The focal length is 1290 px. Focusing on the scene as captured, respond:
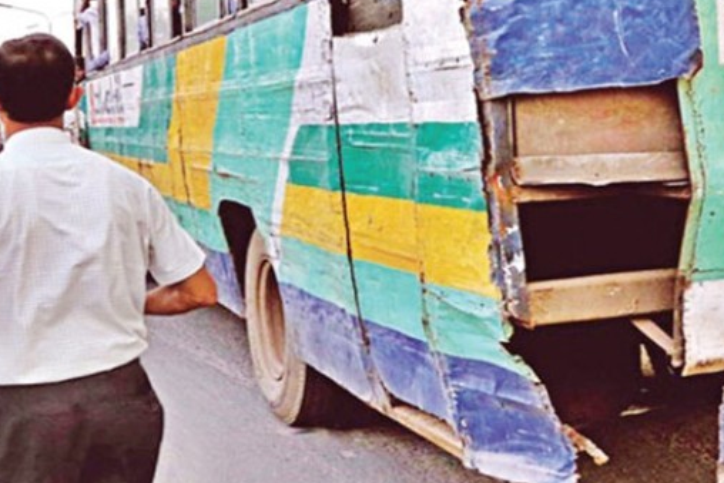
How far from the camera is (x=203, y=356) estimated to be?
8158mm

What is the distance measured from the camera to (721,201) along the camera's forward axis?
3.41 metres

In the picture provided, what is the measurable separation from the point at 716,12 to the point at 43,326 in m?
1.91

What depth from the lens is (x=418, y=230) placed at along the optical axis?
405 cm

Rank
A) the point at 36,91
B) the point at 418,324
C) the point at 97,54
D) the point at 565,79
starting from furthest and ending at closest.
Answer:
1. the point at 97,54
2. the point at 418,324
3. the point at 565,79
4. the point at 36,91

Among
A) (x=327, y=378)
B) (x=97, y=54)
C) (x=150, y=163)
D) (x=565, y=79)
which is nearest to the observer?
(x=565, y=79)

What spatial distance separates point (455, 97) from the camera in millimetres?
3667

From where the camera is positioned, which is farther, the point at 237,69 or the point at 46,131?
the point at 237,69

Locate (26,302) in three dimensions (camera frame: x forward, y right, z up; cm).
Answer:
(288, -74, -14)

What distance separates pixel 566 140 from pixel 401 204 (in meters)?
0.80

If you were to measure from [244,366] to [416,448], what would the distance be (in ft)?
7.45

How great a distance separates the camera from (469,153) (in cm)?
360

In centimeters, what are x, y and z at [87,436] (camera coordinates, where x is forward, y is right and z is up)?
(297, -62, -44)

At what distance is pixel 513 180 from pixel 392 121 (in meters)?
0.78

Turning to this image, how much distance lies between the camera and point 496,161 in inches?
138

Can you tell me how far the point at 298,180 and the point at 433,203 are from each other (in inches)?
57.6

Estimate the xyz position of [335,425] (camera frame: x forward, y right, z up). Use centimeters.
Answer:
(615, -12, -87)

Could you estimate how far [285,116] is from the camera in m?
5.35

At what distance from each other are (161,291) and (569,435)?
1.24 meters

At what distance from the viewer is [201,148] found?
705 centimetres

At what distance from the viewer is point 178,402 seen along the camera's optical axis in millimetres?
6858

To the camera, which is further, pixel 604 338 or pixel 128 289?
pixel 604 338

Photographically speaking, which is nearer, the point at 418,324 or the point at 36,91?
the point at 36,91
